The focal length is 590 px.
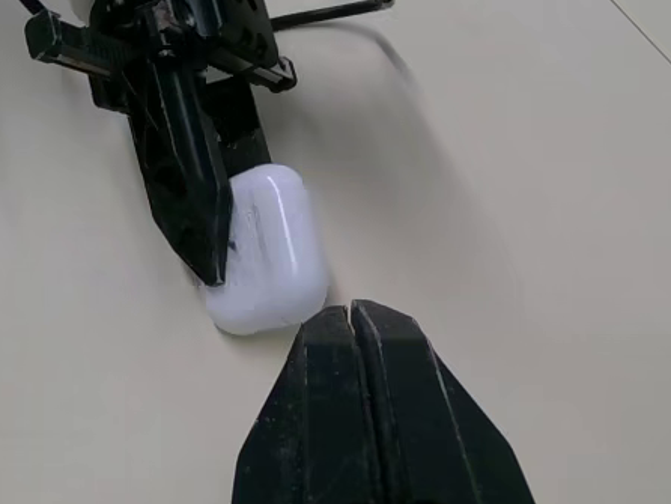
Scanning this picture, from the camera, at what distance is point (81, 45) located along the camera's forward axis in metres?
0.176

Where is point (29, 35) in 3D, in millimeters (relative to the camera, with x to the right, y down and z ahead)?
(-93, -66, 175)

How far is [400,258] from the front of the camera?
0.231 metres

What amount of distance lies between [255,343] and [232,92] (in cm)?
9.1

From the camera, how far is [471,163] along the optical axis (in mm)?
262

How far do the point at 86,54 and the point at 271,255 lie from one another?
84 millimetres

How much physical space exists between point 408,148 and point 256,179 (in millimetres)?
91

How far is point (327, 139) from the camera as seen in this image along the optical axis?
0.841ft

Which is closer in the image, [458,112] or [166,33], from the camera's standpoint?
[166,33]

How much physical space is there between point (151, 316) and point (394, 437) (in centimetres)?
15.6

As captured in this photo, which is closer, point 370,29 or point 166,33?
point 166,33

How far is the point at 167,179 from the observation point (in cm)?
19.0

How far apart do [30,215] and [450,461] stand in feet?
0.666

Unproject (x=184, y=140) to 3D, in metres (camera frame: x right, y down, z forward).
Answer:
(-0.047, -0.035, 0.183)

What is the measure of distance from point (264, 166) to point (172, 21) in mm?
53

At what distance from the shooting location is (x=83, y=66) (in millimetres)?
182

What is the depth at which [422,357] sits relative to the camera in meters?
0.075

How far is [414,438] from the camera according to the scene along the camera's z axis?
0.064 metres

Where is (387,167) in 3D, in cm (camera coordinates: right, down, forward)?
(2.2, -3.6, 25.4)

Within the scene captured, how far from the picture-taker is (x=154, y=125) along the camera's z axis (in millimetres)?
187
